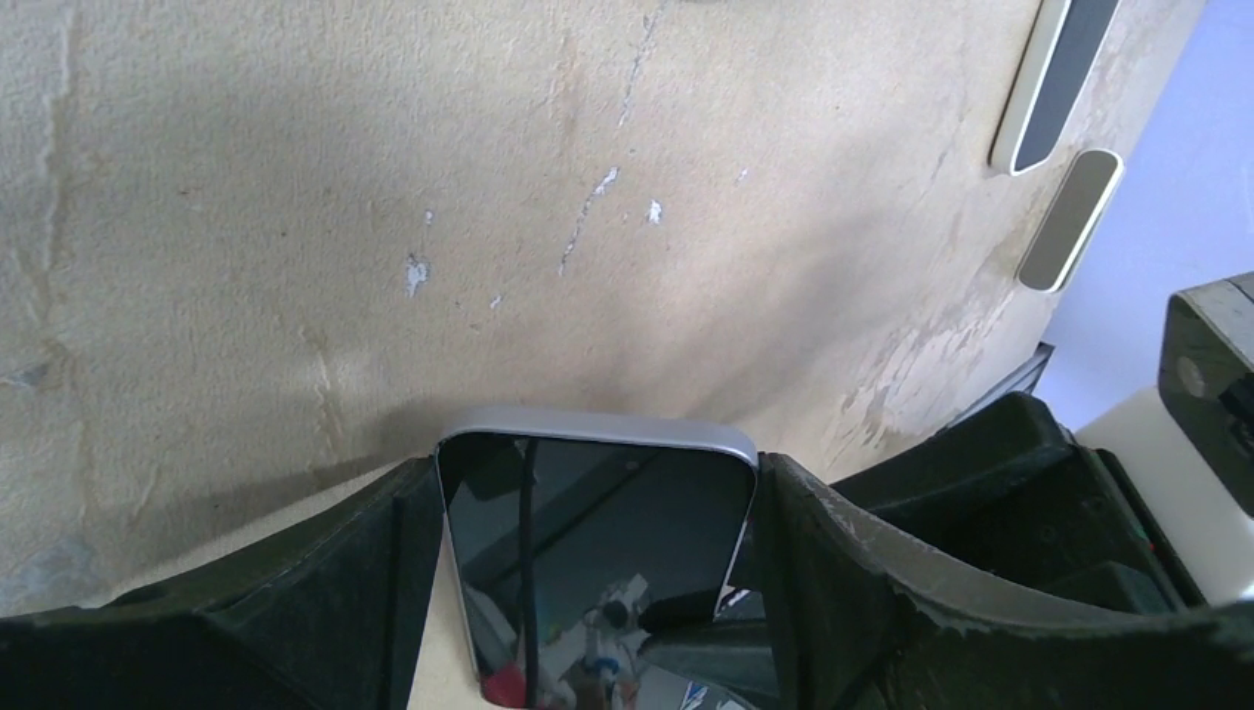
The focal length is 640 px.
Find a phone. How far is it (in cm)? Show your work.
Position in the image: (598, 502)
Endpoints: (452, 552), (730, 570)
Span in pixels = √((730 - 452)² + (570 - 552)²) = 279 px
Actual span ≈ 7.0 cm
Depth = focal length × actual span / span in pixels = 640 × 7.0 / 279 = 16.1 cm
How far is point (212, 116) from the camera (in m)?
0.098
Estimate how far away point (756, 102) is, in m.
0.186
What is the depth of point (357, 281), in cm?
12.7
